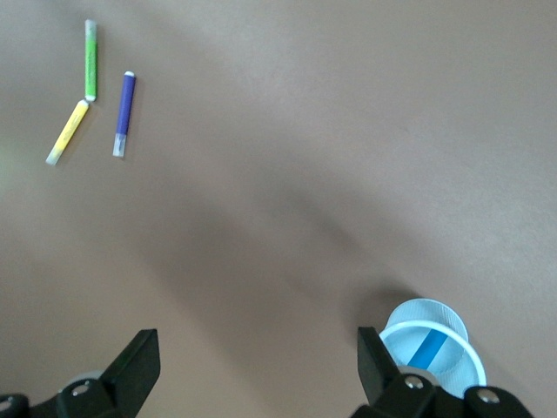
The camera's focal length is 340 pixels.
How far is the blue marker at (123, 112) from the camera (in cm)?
52.2
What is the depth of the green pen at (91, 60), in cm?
57.5
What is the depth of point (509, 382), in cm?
33.1
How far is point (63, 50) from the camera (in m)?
0.59
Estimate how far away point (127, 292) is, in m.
0.53
